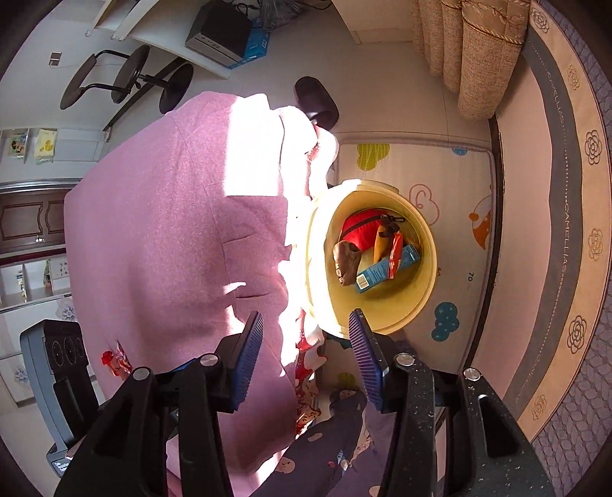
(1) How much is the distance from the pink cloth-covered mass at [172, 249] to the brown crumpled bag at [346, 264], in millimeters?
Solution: 444 millimeters or so.
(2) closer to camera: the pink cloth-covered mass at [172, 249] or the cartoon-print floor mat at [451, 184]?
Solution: The pink cloth-covered mass is nearer the lens.
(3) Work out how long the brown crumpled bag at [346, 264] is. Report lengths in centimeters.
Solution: Looks like 11.5 centimeters.
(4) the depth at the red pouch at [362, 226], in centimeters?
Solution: 59.3 centimeters.
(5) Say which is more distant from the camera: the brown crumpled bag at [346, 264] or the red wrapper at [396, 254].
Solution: It's the brown crumpled bag.
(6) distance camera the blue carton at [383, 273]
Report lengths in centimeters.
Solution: Looks like 53.9 centimeters.
